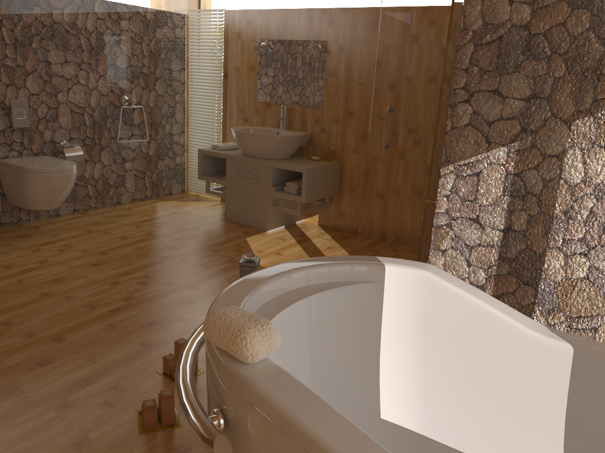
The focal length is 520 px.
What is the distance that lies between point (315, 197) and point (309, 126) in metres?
0.70

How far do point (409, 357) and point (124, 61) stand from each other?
151 inches

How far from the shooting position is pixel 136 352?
2.33 m

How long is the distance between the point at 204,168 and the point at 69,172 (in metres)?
1.17

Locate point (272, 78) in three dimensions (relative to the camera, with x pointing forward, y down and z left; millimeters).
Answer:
(4506, -1278, 257)

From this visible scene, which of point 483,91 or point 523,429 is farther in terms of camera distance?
point 483,91

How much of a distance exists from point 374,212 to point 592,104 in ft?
4.95

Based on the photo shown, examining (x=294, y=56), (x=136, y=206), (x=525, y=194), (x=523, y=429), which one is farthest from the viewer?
(x=136, y=206)

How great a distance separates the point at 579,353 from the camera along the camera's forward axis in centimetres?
136

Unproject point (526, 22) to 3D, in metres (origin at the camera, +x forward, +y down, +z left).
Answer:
(2.20, -0.86, -0.94)

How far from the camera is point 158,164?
499 cm

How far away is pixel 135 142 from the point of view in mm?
4724

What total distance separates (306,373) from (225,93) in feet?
12.3

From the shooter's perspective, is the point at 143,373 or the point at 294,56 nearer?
the point at 143,373

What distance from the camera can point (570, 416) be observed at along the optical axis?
4.56 feet

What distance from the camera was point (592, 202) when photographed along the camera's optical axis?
2.19 meters

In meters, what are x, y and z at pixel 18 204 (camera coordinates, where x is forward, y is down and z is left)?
(3.82, -0.16, 2.08)

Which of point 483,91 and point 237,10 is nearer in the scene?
point 483,91

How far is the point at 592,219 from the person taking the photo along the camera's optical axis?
2202mm

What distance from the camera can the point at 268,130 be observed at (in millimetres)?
4467

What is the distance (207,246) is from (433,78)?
192cm

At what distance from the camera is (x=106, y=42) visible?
14.1 ft

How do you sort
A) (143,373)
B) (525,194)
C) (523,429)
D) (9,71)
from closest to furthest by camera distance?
(523,429), (143,373), (525,194), (9,71)
